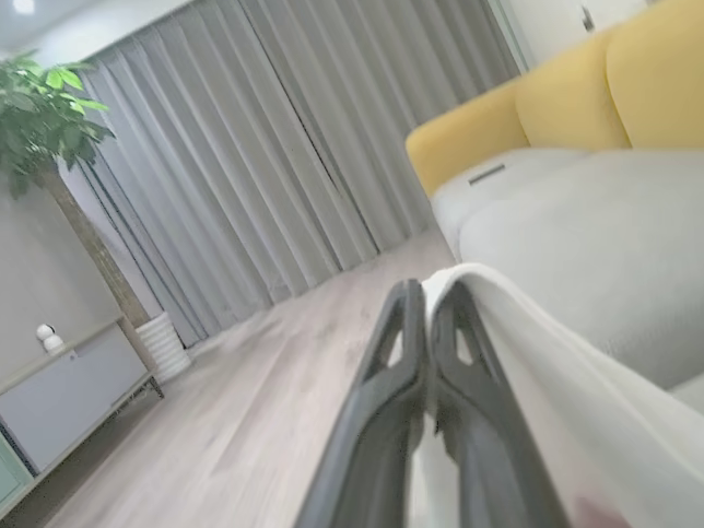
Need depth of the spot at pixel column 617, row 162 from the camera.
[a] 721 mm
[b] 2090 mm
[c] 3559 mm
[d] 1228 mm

d

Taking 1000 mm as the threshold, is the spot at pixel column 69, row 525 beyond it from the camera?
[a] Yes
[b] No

a

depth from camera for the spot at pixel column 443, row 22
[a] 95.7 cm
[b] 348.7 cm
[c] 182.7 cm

b

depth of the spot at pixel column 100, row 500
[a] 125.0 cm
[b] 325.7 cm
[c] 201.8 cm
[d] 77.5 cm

c

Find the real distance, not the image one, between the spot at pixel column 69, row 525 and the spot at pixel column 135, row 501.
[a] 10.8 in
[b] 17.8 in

a

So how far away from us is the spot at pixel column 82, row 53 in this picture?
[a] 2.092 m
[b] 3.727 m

b

